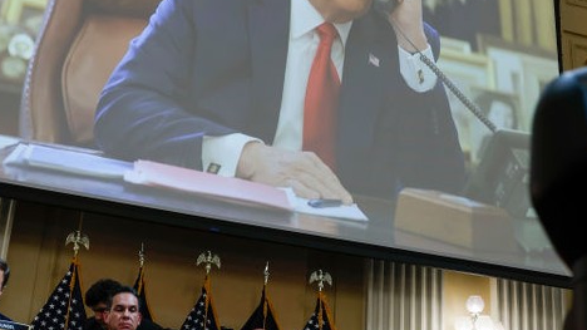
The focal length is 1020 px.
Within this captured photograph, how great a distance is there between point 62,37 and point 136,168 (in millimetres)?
991

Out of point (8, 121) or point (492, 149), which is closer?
point (8, 121)

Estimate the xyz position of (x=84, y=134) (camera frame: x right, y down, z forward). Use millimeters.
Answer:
(-1249, -180, 6079)

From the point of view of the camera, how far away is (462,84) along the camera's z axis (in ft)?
23.5

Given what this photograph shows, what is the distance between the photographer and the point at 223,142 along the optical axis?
20.7 ft

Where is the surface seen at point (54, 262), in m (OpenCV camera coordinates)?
(-1.50, 0.61, 6.42)

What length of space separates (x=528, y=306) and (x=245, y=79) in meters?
2.69

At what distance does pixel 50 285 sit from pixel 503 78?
345 centimetres

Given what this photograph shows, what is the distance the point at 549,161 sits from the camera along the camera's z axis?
2.51 ft

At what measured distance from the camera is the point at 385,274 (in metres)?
7.12

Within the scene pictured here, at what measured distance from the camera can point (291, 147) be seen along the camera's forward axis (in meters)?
6.48

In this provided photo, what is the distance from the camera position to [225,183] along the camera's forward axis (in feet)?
20.3

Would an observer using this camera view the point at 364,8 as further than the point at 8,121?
Yes

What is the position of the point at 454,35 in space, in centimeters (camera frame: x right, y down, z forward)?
(115, -93, 732)

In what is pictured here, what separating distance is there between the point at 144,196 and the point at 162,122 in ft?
1.70

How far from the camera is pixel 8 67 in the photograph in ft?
20.0

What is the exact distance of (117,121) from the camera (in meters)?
6.15

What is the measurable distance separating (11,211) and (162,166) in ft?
3.50

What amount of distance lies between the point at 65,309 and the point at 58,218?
26.9 inches

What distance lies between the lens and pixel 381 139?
674cm
